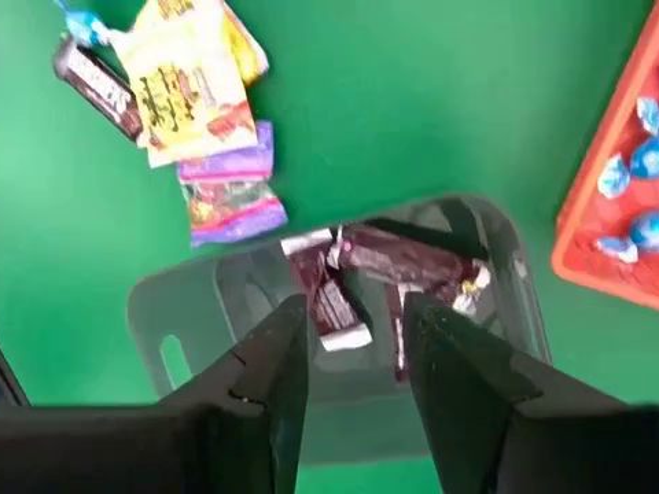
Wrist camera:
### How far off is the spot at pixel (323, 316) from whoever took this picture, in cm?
Around 28cm.

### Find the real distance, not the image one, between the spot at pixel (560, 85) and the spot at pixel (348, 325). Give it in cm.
Close to 18cm.

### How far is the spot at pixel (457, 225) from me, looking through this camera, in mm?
I'd say 262mm.

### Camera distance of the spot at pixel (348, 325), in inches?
Depth: 11in.

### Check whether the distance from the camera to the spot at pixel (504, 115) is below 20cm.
No

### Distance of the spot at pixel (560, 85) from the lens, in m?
0.24m, roughly.

